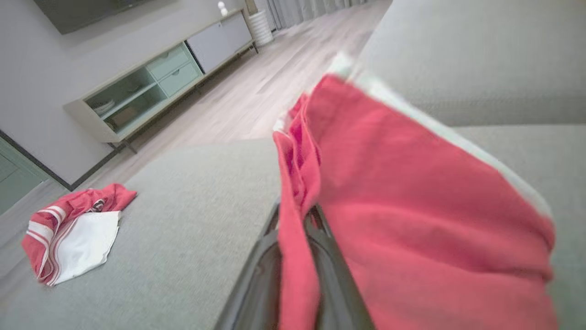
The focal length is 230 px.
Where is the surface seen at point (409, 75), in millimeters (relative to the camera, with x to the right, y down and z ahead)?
(226, -211, 436)

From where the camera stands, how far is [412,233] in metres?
0.145

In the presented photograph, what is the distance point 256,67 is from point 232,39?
1.545 ft

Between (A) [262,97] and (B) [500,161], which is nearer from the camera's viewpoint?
(B) [500,161]

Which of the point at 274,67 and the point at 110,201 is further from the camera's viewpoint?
the point at 274,67

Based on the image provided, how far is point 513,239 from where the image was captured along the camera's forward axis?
0.136 meters

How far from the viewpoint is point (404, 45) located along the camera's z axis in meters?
0.525

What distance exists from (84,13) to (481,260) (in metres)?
2.543

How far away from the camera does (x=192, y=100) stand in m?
2.318

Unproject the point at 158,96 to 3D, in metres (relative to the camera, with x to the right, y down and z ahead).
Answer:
(-1.177, -0.763, 1.948)

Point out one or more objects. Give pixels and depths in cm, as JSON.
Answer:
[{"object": "red garment", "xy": [412, 220], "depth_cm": 14.9}, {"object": "sideboard", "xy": [151, 87], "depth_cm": 188.5}]

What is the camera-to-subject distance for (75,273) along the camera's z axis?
0.330 metres

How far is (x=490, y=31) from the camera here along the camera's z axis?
1.400 feet

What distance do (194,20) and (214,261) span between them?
9.924 feet

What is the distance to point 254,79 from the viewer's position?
2.052 m

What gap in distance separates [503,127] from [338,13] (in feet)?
11.137

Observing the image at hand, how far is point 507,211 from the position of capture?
0.143 meters
